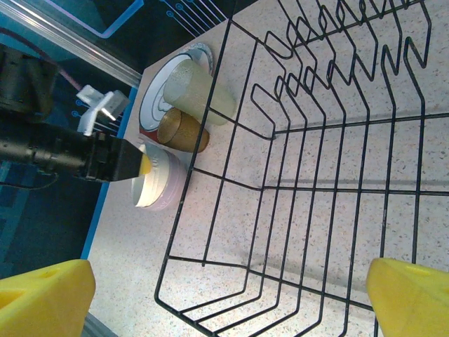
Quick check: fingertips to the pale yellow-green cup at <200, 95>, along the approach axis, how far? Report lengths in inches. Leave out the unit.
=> 15.1
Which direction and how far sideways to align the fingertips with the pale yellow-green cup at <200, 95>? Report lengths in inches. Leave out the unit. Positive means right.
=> -1.7
